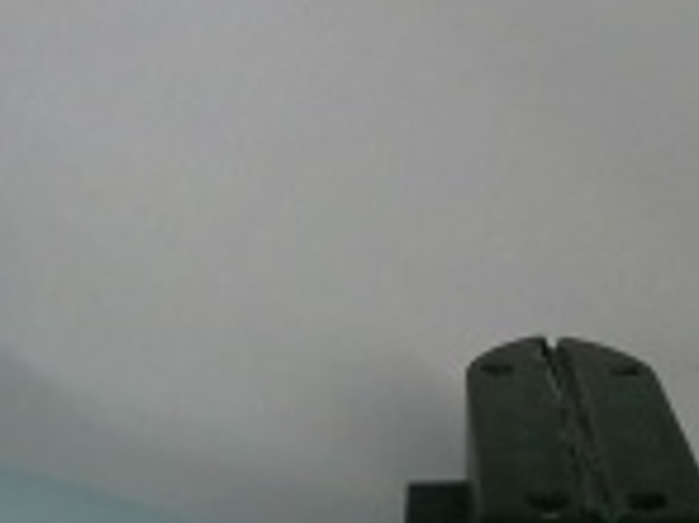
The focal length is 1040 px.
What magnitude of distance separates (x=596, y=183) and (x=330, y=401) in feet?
0.149

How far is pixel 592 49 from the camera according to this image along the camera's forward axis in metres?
0.141

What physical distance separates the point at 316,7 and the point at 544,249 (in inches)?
1.72

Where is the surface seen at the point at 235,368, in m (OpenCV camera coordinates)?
(-0.013, 0.013, 0.125)

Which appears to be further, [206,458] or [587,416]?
[206,458]

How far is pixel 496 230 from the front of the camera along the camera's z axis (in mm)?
132

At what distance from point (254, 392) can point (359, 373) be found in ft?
0.041

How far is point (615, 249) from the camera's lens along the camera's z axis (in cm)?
13.2

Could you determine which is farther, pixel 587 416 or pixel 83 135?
pixel 83 135

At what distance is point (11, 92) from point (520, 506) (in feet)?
0.289

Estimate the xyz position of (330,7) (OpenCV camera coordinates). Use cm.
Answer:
(-0.2, -3.3, 14.0)

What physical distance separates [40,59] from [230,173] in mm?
27

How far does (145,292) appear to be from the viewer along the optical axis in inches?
4.99

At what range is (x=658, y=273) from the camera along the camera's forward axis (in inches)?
5.18

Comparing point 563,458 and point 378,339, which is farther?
point 378,339

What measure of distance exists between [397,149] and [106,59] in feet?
0.124

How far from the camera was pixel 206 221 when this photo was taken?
0.427ft

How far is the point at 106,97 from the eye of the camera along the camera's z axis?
0.441 feet

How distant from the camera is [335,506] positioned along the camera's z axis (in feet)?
0.393

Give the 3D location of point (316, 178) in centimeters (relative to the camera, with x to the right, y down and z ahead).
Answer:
(-0.4, -1.0, 13.3)

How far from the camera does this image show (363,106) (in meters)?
0.136
